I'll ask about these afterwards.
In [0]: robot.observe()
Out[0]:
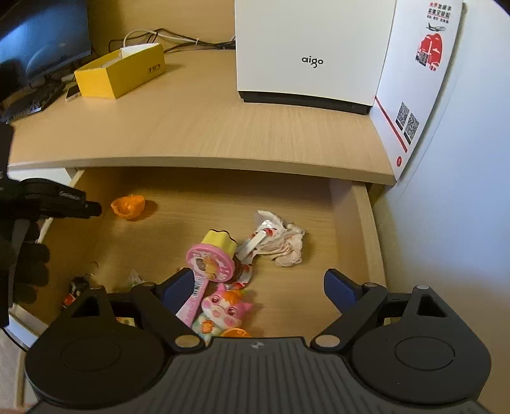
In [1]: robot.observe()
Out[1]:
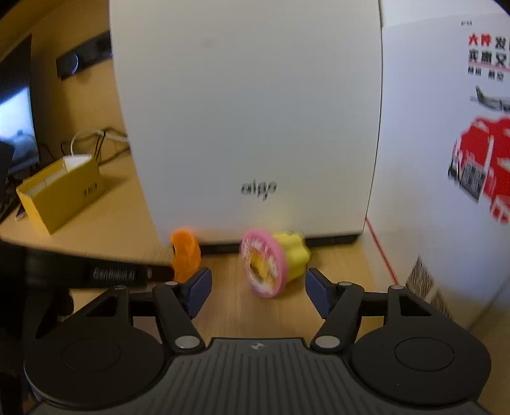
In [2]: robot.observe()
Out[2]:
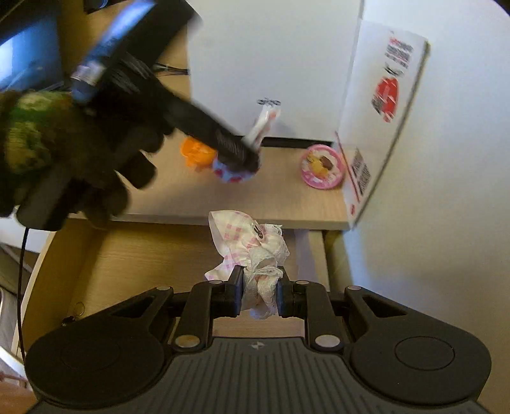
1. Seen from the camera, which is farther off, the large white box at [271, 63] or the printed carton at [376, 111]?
the large white box
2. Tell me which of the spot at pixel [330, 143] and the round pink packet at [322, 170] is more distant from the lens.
Farther: the spot at pixel [330, 143]
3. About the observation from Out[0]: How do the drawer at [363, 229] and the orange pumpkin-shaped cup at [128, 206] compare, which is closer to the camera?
The drawer is closer.
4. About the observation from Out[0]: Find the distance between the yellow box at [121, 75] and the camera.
15.9 inches, roughly.
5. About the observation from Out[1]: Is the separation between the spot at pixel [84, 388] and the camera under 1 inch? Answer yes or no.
no
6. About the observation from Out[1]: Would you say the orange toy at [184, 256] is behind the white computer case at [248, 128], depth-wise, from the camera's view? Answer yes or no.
yes
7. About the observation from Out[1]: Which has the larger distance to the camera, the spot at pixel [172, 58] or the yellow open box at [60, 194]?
The yellow open box at [60, 194] sits farther back.
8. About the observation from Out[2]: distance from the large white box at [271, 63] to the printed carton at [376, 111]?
Estimated: 5.2 inches.
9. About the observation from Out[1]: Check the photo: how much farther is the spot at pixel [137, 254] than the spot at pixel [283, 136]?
3.3 inches more distance.
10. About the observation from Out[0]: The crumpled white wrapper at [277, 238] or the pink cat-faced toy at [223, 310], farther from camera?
It's the crumpled white wrapper.
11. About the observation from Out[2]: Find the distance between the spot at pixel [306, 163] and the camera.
The spot at pixel [306, 163] sits about 11.2 inches away.
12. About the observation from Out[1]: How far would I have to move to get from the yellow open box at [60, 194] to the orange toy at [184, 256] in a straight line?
Roughly 13.2 inches in a straight line.
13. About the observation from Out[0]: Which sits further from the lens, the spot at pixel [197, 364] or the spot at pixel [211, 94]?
The more distant is the spot at pixel [211, 94].
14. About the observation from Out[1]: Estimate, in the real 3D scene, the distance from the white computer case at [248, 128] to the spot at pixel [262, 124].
Best guess: 0.4 inches.
